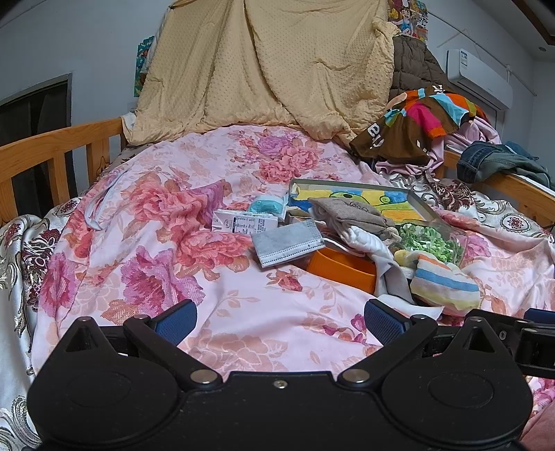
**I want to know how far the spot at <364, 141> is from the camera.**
About 36.4in.

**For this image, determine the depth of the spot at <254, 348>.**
About 8.8in.

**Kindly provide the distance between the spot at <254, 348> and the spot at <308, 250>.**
About 6.0in.

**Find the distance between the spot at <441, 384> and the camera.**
About 1.9in.

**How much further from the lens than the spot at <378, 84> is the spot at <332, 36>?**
About 6.0in.

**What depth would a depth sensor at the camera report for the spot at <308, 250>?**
About 13.1in.

